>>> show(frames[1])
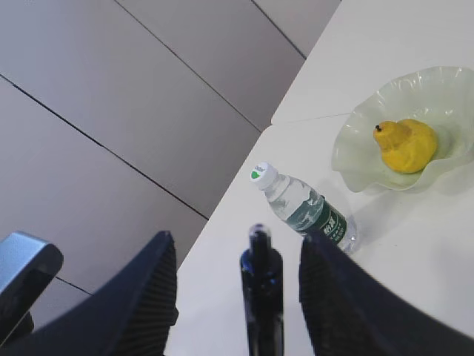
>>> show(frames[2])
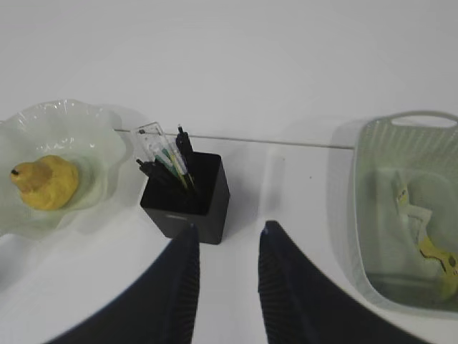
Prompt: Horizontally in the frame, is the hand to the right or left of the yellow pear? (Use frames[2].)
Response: Right

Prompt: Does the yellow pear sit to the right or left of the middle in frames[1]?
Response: Right

